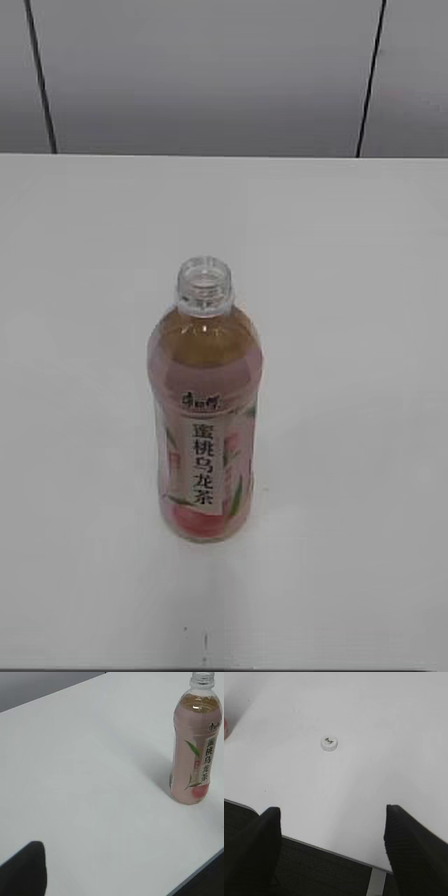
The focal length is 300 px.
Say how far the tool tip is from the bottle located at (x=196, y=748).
My estimate: 29.5 cm.
